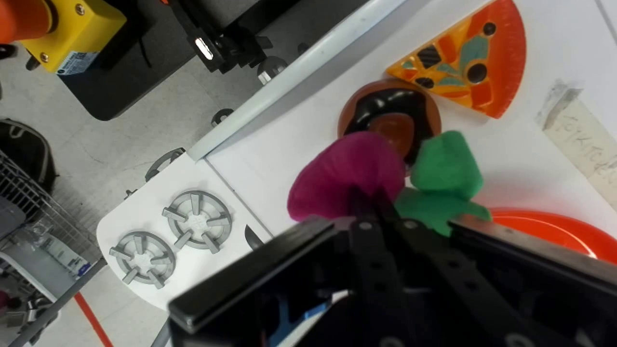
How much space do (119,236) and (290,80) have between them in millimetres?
732

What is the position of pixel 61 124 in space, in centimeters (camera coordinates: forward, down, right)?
(118.4, -16.5, -82.3)

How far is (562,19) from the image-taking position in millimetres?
187

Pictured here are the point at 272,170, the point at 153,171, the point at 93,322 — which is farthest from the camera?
the point at 93,322

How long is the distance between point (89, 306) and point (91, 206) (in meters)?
0.491

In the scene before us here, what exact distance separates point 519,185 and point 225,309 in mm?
212

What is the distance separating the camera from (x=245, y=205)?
0.261 metres

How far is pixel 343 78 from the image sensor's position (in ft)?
0.715

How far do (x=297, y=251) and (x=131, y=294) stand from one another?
1571mm

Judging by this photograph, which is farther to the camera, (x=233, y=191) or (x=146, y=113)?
(x=146, y=113)

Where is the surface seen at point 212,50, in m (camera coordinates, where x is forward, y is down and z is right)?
(0.285, -0.099, -0.076)

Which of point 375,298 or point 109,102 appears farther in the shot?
point 109,102

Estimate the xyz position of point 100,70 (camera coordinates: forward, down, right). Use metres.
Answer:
(0.350, -0.102, -0.204)

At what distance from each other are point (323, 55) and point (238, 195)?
13.1 centimetres

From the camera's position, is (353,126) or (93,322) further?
(93,322)

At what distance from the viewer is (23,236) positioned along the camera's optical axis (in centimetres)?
116.3

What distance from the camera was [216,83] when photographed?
1079 mm

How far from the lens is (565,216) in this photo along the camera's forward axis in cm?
21.8

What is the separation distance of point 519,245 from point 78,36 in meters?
0.329

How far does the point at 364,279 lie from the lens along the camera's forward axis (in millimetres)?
92

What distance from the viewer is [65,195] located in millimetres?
1289

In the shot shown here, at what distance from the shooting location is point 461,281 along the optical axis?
0.298ft

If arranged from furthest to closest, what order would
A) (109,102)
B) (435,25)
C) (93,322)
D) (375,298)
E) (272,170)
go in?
1. (93,322)
2. (109,102)
3. (272,170)
4. (435,25)
5. (375,298)
